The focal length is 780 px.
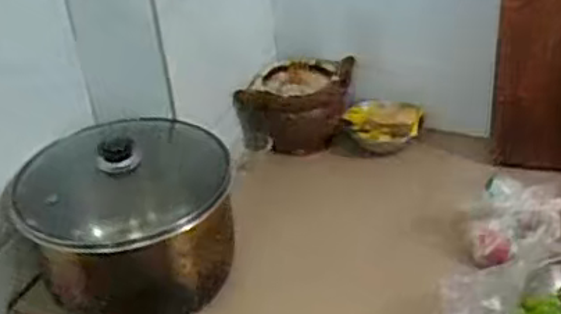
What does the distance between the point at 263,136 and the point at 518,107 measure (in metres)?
0.35

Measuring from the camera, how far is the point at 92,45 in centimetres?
85.7

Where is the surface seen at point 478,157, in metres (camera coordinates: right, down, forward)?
(0.270, 0.001, 1.066)

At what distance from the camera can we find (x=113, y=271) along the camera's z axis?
0.82 metres

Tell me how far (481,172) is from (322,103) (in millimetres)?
225

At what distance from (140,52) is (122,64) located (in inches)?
1.18

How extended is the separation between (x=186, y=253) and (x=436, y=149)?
1.300 ft

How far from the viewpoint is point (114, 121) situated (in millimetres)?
905

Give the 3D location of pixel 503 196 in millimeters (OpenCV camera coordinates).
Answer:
(242, 43, 850)

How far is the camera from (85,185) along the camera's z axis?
890 mm

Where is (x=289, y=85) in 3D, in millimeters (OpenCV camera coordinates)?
(12, -99, 1082)

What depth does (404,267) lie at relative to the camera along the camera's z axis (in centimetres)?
91.9

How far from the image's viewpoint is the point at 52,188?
87.9 cm

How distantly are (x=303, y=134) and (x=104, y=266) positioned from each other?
340 millimetres

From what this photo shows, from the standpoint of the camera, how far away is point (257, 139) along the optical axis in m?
1.04

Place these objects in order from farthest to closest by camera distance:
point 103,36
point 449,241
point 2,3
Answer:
point 449,241 > point 103,36 > point 2,3

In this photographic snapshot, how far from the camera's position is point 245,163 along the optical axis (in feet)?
3.34

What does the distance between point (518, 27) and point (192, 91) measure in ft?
1.53

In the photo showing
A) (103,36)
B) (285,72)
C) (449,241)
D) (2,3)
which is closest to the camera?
(2,3)

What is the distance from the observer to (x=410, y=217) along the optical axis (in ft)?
3.17

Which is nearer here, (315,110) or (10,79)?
(10,79)

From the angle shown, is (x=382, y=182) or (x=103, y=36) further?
(x=382, y=182)

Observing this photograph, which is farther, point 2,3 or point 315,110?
point 315,110
